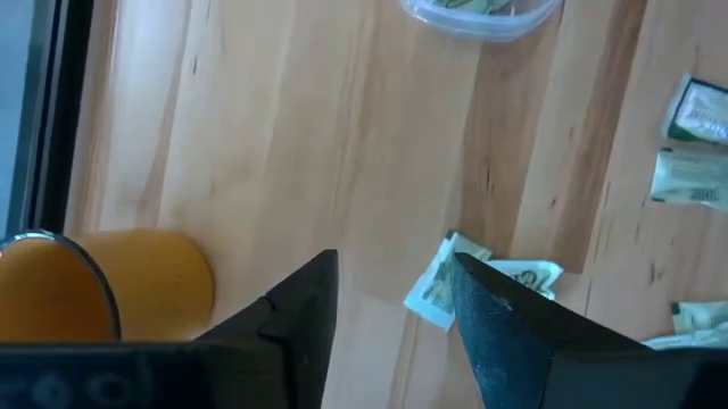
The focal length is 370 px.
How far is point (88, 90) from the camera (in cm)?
31.7
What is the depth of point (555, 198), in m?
0.23
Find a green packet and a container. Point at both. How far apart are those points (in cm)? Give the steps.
Green packet: at (696, 120), depth: about 20.8 cm
Container: at (494, 18), depth: about 21.8 cm
Offset in the image plane: about 12.9 cm
Depth offset = 21.8 - 20.8 = 1.0 cm
Straight-line distance = sqrt(offset in the image plane^2 + depth offset^2) = sqrt(12.9^2 + 1.0^2) = 12.9 cm
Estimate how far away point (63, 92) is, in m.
0.32
